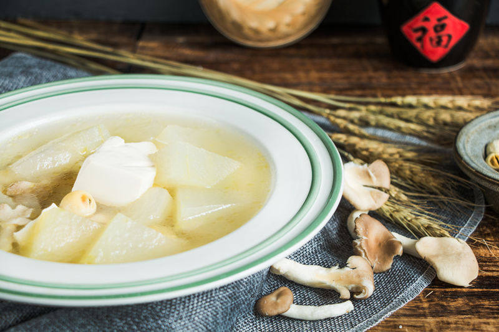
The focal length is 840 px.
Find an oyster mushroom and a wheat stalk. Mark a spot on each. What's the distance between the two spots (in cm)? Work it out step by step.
Oyster mushroom: pixel (331, 276), depth: about 44.1 cm
Wheat stalk: pixel (395, 125), depth: about 56.1 cm
Difference in the image plane: about 10.1 cm
Depth difference = 56.1 - 44.1 = 12.0 cm
Total distance = sqrt(difference in the image plane^2 + depth difference^2) = sqrt(10.1^2 + 12.0^2) = 15.7 cm
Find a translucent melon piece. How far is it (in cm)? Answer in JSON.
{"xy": [130, 243], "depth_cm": 40.4}
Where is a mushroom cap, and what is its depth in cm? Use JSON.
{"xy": [450, 259], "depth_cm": 44.2}
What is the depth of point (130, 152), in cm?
46.5
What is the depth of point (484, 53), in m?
0.758
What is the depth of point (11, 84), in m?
0.576
